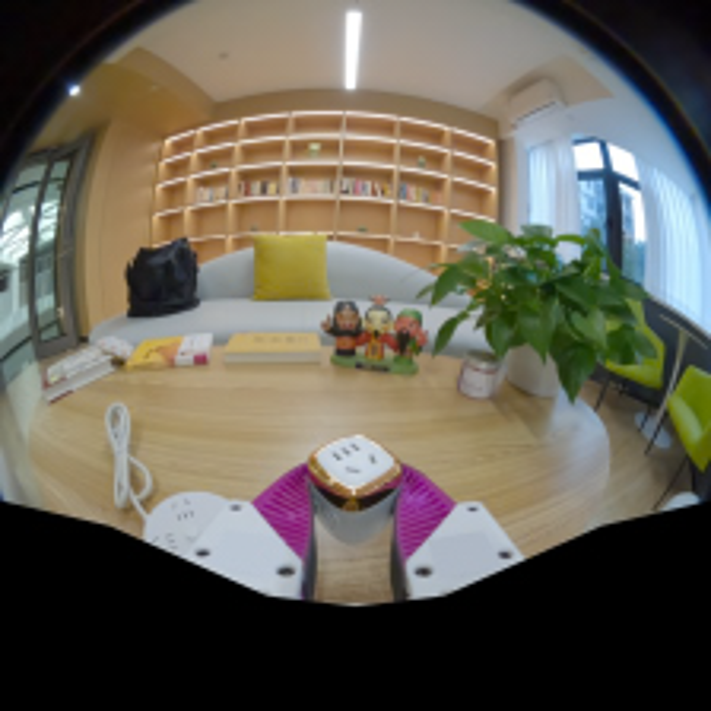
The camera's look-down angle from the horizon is 22°.
